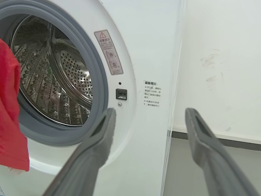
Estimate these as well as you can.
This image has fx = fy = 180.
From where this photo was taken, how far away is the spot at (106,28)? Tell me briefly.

Close to 32 centimetres.

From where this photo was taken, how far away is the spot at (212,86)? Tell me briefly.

Close to 85 centimetres.

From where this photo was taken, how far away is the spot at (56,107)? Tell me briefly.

Close to 57 centimetres.

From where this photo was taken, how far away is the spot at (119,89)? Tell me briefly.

Close to 35 centimetres.

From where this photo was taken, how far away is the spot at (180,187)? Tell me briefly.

Close to 70 centimetres.

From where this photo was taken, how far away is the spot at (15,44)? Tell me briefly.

Close to 52 centimetres.

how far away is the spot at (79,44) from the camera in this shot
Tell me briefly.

It's 34 centimetres away.

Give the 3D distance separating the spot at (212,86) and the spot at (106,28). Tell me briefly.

About 70 centimetres apart.

